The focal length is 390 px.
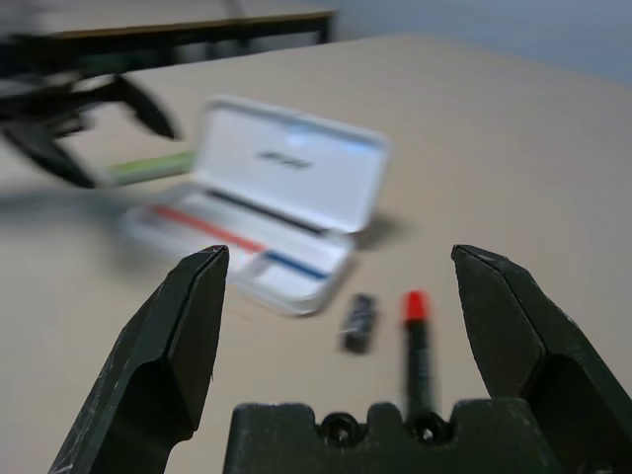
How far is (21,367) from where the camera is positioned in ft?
0.767

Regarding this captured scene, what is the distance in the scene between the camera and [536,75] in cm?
93.9

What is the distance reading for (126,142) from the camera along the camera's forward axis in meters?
0.489

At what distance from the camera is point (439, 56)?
3.391 feet

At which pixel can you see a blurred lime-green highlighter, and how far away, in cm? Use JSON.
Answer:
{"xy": [149, 166], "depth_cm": 44.3}

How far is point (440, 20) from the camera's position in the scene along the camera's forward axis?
1254 millimetres

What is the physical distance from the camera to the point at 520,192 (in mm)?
453

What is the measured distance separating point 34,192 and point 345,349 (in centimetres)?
34.9

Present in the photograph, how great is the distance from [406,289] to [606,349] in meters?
0.144

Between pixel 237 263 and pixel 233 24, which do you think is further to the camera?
pixel 233 24

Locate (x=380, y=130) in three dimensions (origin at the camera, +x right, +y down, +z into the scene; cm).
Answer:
(10.4, -15.8, 57.8)

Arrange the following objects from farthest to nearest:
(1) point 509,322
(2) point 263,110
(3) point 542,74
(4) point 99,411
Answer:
(3) point 542,74, (2) point 263,110, (1) point 509,322, (4) point 99,411

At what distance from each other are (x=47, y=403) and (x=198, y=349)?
0.610 ft

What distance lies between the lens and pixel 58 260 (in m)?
0.310

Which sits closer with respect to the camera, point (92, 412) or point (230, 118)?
point (92, 412)

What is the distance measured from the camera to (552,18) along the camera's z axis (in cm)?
98.9

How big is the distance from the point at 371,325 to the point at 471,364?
0.069m

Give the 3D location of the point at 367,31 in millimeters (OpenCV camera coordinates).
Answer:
(226, -817, 1531)
